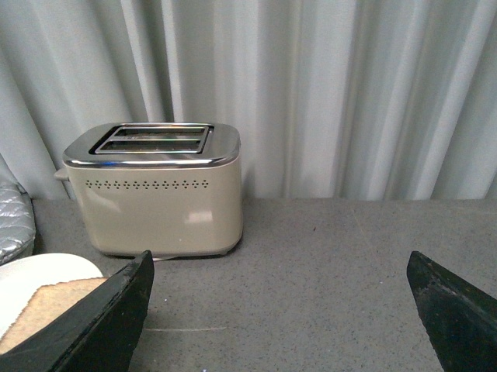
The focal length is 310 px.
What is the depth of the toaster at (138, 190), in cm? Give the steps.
Actual size ≈ 23.8 cm
Edges: (74, 190), (240, 190)
Apparent size = 240 − 74 = 166 px
Depth = focal length × actual size ÷ apparent size = 310 × 23.8 ÷ 166 = 44.4 cm
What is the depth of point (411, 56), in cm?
52.1
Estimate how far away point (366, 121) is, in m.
0.626
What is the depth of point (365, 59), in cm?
56.1
